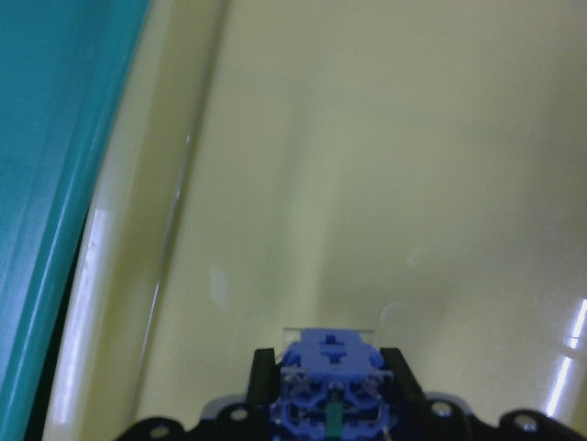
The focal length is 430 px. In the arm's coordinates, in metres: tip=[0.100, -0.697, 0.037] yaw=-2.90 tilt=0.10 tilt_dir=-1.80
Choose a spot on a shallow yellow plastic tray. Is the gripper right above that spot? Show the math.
Shallow yellow plastic tray: at (376, 167)
Where the gripper would land: (326, 374)
Gap right in the picture ≈ 0.027 m
Gap up in the picture ≈ 0.080 m
Picture right, in the arm's axes = (cos(yaw), sin(yaw)) = (cos(-2.90), sin(-2.90)) = (-0.971, -0.239)
Picture up, in the arm's axes = (-sin(yaw), cos(yaw)) = (0.239, -0.971)
Move = gap right * picture right + gap up * picture up = 0.027 * (-0.971, -0.239) + 0.080 * (0.239, -0.971) = (-0.007, -0.084) m
Target = tip + move = (0.100, -0.697) + (-0.007, -0.084) = (0.093, -0.781) m
Length of the move = sqrt((-0.007)^2 + (-0.084)^2) = 0.084 m
Lined up (within 0.02 m)? 0.084 >= 0.02, so no
